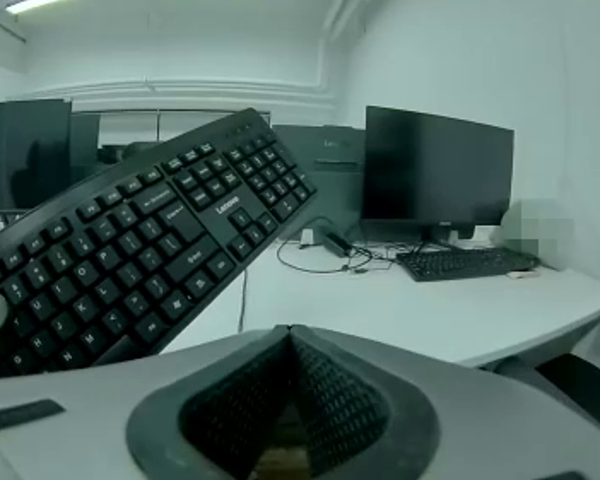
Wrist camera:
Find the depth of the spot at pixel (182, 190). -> 0.21m.
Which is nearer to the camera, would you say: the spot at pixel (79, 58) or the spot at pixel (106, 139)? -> The spot at pixel (79, 58).
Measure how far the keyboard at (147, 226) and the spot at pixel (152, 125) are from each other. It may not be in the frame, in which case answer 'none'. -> 4.23m.
